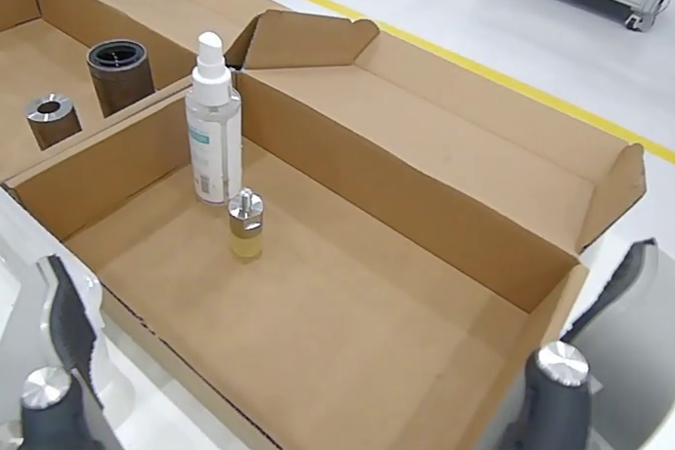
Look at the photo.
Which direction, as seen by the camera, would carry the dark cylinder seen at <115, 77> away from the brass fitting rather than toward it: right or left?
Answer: left
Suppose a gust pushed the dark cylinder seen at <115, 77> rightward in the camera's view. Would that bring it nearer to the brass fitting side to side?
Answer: yes
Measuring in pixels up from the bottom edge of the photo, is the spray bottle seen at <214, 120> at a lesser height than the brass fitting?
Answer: no
